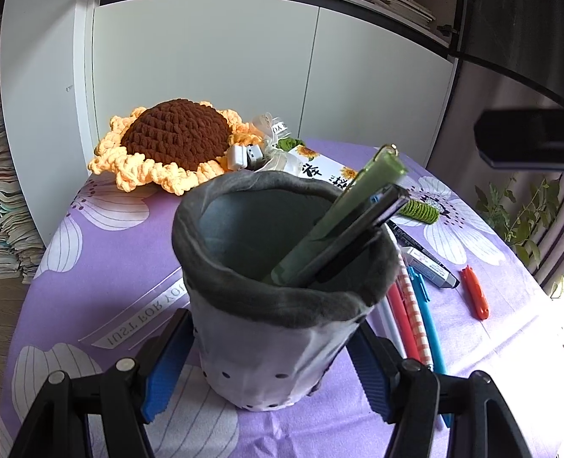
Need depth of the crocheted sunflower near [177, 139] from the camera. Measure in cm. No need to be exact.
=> 23 cm
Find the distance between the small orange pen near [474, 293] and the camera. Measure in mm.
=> 196 mm
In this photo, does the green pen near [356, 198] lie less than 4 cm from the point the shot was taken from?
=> No
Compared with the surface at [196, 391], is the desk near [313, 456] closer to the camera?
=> Yes
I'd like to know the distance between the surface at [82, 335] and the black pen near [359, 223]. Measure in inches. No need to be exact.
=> 7 in
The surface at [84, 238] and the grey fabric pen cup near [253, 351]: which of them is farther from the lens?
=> The surface at [84, 238]
